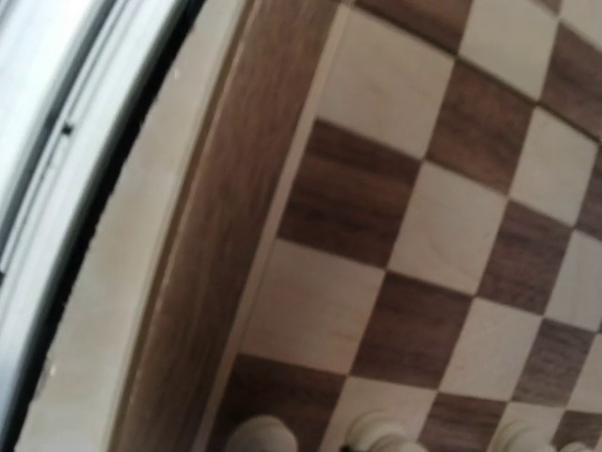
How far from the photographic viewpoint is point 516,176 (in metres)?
0.13

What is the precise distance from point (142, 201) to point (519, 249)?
108 mm

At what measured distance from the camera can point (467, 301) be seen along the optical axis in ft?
0.43

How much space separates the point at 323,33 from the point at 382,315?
0.236ft

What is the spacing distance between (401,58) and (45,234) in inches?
4.03

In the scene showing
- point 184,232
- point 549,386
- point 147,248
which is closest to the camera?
point 184,232

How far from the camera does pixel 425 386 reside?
131 millimetres

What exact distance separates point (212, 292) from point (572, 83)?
0.12 m

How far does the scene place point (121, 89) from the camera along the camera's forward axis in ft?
0.39

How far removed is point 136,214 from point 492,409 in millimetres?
123

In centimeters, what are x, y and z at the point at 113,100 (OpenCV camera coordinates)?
(-4.8, -3.3, 11.8)

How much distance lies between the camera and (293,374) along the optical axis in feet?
0.39

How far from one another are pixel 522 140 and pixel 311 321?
0.255ft

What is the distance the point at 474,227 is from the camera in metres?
0.13

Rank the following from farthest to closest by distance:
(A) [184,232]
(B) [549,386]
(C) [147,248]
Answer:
(B) [549,386] > (C) [147,248] > (A) [184,232]

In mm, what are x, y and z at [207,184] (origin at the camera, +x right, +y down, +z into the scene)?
(-20, -9, 104)

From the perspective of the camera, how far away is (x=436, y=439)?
5.36 inches

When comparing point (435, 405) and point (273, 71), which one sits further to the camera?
point (435, 405)

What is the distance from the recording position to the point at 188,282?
107mm

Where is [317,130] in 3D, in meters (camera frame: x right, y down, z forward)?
(0.005, -0.022, 0.110)

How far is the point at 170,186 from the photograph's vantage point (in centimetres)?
12.5

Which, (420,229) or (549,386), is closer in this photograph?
(420,229)
